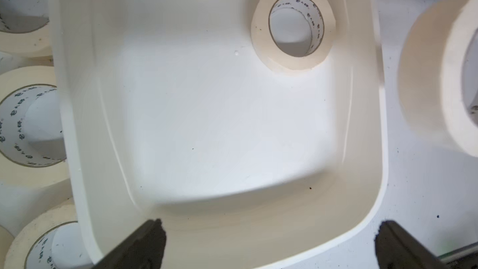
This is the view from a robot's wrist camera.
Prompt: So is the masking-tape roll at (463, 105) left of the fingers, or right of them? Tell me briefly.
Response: Right, judging by the image.

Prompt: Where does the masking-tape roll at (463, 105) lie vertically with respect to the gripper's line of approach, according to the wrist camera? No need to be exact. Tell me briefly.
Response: Estimate: 0.02 m up.

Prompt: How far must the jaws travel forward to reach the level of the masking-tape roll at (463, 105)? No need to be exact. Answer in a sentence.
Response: That'd be 0.07 m.

